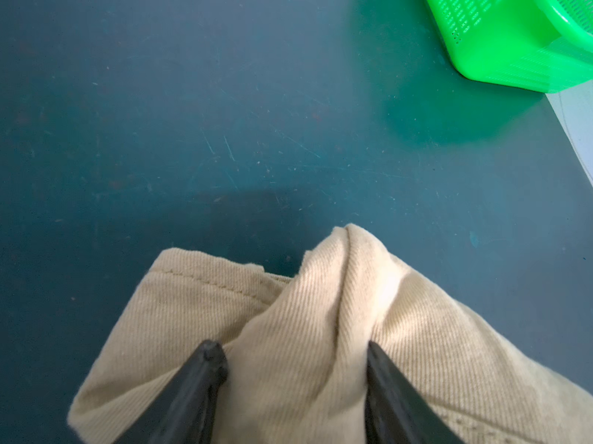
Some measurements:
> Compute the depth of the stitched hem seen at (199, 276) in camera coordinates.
108 mm.
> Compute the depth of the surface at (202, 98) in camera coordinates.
149 mm.
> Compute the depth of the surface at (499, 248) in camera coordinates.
244 mm.
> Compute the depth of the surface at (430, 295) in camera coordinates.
113 mm.
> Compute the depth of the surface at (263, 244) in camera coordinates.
142 mm.
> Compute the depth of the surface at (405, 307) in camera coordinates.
108 mm.
